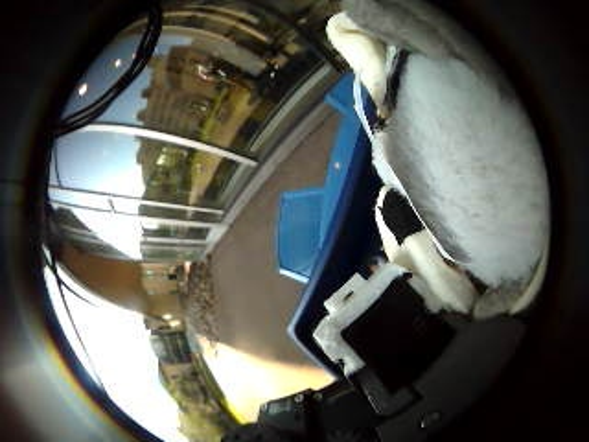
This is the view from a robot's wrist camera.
Distance, the spot at column 212, row 310 to the spot at column 227, row 336?
Options: 54 centimeters | 106 centimeters
=> 106 centimeters
Tell me the distance between the spot at column 332, row 111 and the spot at column 262, row 161.
Options: 20 centimeters | 42 centimeters | 90 centimeters | 192 centimeters
=> 90 centimeters
Between the spot at column 306, row 166 and the spot at column 227, row 336, how much farther out is the latter?
Options: 120 centimeters | 241 centimeters | 59 centimeters
=> 120 centimeters
